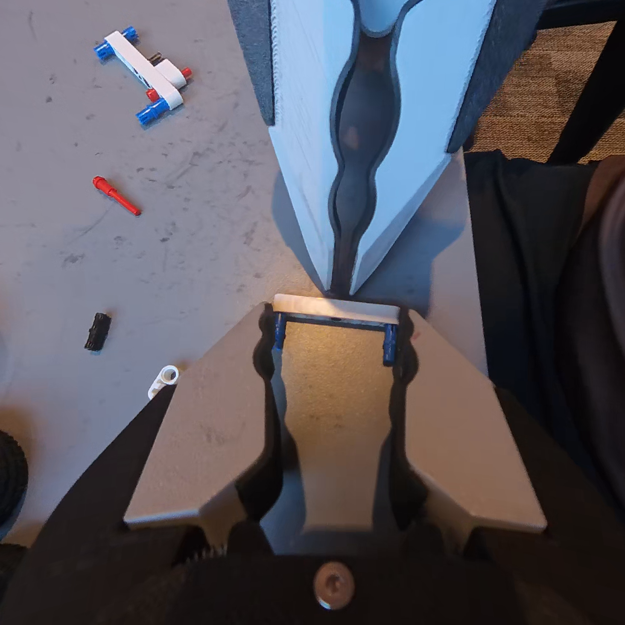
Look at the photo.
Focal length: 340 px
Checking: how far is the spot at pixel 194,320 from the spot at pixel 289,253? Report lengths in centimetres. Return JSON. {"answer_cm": 5.3}
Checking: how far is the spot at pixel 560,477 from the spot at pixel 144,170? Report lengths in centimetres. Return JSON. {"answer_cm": 20.5}
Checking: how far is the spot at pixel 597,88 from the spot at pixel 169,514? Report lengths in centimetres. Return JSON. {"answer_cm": 46.0}
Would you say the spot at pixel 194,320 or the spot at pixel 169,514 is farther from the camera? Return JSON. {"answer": "spot at pixel 194,320"}
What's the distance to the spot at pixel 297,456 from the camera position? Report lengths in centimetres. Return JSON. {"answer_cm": 13.5}
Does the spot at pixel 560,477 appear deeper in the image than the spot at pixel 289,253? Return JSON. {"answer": false}
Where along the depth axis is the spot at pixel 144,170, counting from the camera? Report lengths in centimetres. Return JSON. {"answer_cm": 18.3}
